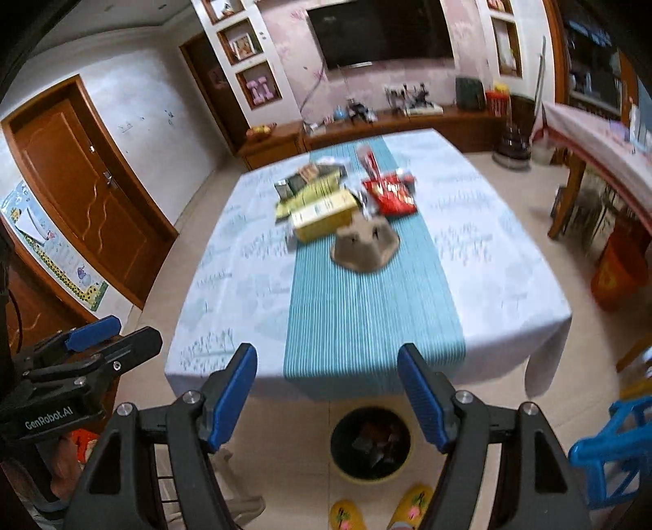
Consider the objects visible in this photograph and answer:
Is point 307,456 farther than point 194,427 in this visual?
Yes

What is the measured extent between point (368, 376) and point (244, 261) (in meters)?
0.312

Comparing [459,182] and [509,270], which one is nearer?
[509,270]

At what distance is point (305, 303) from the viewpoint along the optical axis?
0.359 metres

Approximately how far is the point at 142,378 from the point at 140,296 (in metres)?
0.820

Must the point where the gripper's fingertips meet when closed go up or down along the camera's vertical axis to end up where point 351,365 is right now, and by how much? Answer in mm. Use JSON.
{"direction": "down", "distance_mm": 65}

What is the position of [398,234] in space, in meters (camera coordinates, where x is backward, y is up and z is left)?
(-0.391, 0.076, -0.117)

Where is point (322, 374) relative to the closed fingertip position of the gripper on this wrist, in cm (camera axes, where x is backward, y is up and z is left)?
(-16.0, -7.7, 0.7)

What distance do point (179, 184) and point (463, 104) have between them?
2.917 m

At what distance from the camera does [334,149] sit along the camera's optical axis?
67.7 cm

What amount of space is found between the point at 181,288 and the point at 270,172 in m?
1.310

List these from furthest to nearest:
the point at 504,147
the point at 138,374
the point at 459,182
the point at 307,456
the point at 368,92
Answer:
the point at 368,92
the point at 504,147
the point at 138,374
the point at 307,456
the point at 459,182

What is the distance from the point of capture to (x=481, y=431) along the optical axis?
55 mm

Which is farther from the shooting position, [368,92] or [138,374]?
[368,92]

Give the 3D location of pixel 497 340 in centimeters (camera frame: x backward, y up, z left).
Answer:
(-24.5, -7.2, -20.7)

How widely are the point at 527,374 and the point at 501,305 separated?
0.218 metres

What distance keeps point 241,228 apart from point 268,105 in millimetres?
1756

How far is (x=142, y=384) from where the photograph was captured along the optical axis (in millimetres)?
1139

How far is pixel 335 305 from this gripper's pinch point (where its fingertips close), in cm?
21.4

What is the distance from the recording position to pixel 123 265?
63.35 inches

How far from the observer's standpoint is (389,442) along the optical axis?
67.8 cm

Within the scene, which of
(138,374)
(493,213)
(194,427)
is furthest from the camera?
(138,374)

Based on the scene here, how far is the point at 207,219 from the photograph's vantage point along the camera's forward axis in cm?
211.1

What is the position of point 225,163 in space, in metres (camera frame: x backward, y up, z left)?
(-3.094, 1.692, 1.458)

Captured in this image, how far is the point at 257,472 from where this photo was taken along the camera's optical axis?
29.23 inches

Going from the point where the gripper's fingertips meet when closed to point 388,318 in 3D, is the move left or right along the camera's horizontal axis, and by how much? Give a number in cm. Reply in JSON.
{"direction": "right", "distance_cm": 7.7}

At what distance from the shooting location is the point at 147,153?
1735 millimetres
